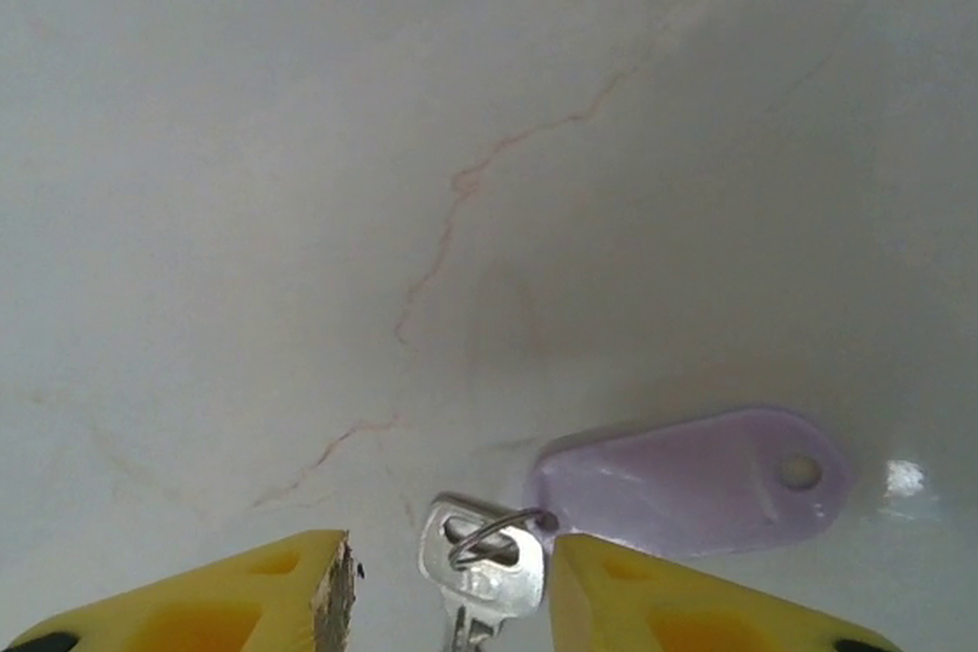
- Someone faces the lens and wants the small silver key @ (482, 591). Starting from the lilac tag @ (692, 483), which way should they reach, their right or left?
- Right.
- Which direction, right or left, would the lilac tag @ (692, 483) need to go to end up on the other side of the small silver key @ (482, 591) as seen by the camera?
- Left.
